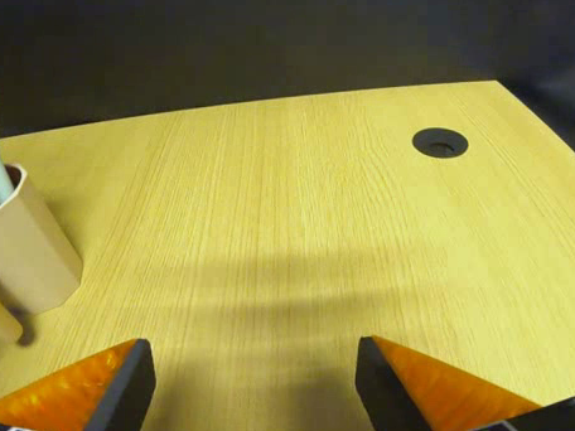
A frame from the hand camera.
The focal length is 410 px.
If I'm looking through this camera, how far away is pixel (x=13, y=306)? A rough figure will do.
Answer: Roughly 24 cm.
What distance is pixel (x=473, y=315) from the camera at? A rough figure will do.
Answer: About 22 cm.
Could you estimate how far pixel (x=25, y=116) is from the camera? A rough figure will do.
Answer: Depth: 45 cm.
